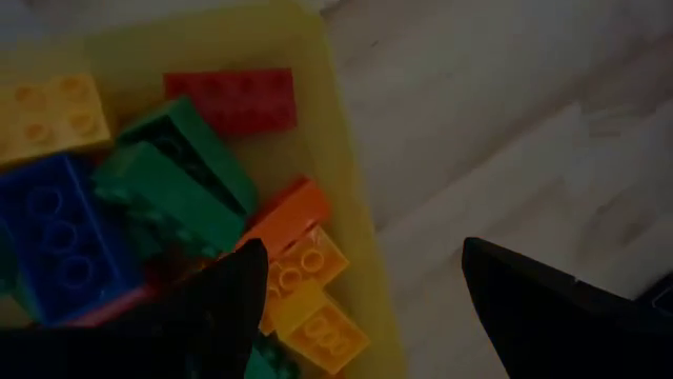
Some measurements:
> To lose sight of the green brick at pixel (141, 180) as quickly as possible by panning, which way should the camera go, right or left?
Right
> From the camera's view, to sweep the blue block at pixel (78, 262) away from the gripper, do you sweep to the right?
No
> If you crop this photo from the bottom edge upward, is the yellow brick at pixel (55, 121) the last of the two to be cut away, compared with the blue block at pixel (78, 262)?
Yes
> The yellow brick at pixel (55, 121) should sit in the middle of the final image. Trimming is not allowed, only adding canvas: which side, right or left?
Left
